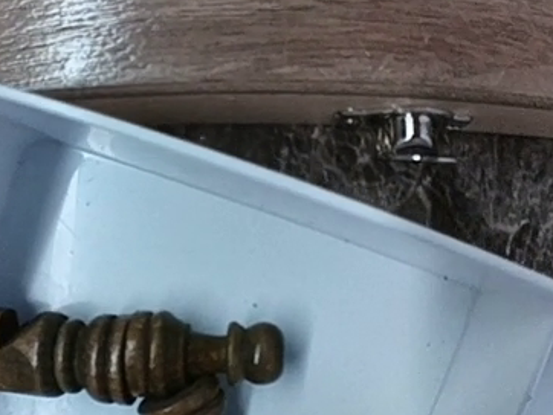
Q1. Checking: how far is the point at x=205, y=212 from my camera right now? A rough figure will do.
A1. Maybe 100mm.

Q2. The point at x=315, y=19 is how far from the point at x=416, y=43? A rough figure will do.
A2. approx 17mm

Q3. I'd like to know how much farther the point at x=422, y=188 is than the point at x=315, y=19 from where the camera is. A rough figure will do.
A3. 24mm farther.

